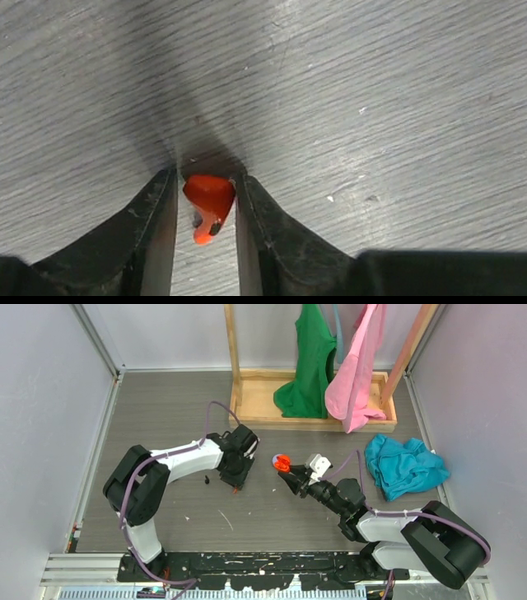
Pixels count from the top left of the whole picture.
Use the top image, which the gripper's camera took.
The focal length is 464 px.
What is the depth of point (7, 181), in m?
0.15
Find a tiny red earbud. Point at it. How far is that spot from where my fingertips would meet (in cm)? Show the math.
Where the fingertips would meet: at (204, 179), depth ≈ 14.9 cm
Tiny red earbud: at (207, 203), depth ≈ 14.6 cm
Ahead = object depth - fingertip depth = 14.6 - 14.9 = -0.3 cm
Right of the fingertips ≈ 0.1 cm
Down from the fingertips ≈ 0.7 cm
Straight-line distance = √(ahead² + right² + down²) = √((-0.3)² + 0.1² + 0.7²) = 0.8 cm
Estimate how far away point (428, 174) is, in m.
0.15
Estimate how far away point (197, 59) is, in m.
0.12
